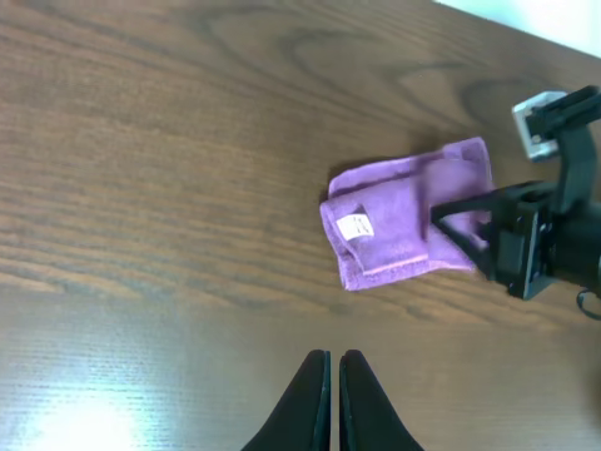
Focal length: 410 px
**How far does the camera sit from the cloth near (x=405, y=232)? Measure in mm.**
390 mm

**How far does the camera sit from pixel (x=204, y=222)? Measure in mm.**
364 mm

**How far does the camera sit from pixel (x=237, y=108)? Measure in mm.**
381 mm

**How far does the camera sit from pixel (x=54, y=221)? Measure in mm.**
337 mm

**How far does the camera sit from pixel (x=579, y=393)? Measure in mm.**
442 mm

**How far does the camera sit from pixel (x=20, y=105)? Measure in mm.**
340 mm

